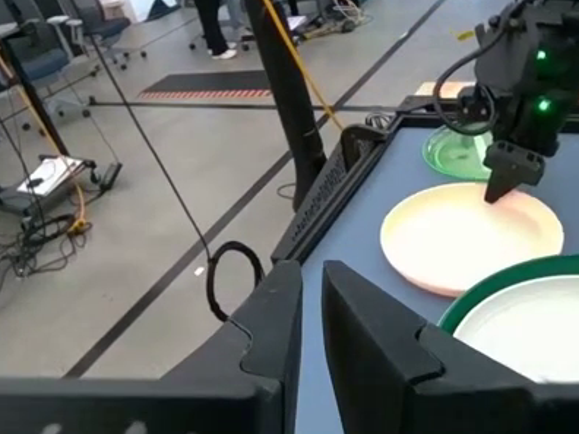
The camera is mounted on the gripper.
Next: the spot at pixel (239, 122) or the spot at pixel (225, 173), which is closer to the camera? the spot at pixel (225, 173)
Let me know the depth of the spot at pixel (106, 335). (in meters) The depth is 1.88 meters.
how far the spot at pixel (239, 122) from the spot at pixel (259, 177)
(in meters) Roughly 0.85 meters in a straight line.
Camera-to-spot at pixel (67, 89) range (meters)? It's 4.74 meters away.
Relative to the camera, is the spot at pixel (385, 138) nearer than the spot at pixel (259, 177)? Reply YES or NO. YES.
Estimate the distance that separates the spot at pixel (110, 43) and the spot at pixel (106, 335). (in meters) 4.99 meters or so.
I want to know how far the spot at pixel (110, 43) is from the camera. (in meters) Approximately 5.81 meters.
